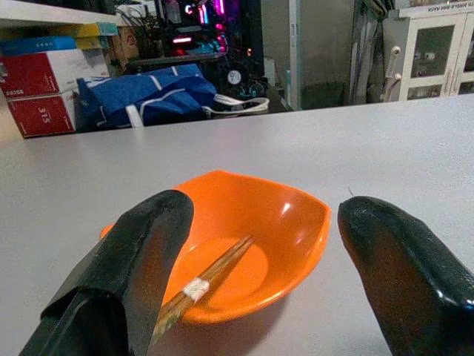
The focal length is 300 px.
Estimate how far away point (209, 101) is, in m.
0.85
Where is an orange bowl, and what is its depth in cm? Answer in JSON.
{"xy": [286, 222], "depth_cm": 28.1}
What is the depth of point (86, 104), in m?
0.81
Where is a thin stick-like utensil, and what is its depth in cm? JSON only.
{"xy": [172, 311], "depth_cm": 17.9}
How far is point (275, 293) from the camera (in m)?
0.19
